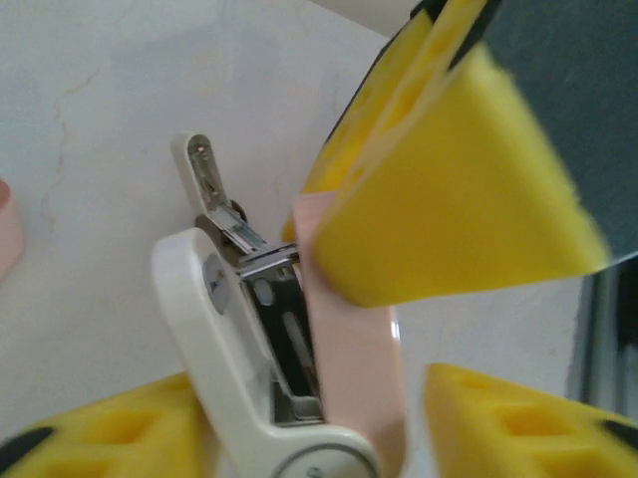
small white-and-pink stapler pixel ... column 214, row 328
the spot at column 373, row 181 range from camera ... 5.6 cm
